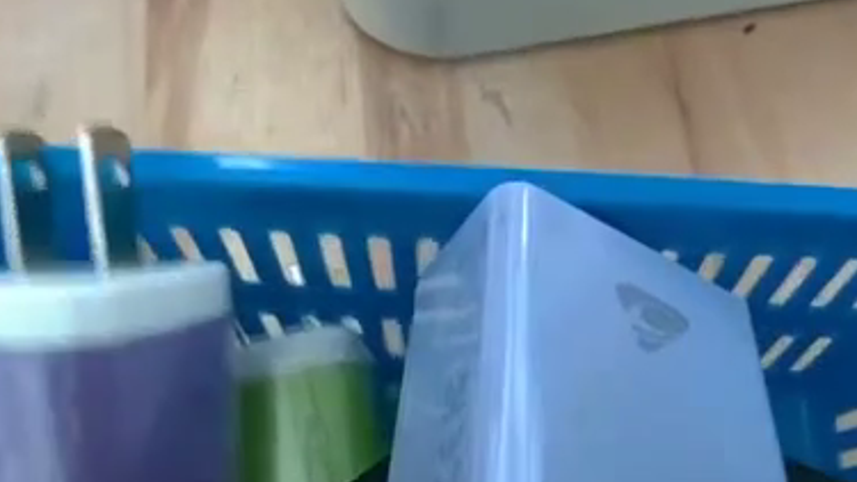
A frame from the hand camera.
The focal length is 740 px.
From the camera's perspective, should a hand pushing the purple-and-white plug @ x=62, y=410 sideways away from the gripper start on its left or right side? Right.
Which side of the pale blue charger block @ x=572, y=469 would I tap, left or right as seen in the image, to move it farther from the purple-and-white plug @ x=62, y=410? Left.
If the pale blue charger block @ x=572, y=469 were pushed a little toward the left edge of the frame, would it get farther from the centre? No.
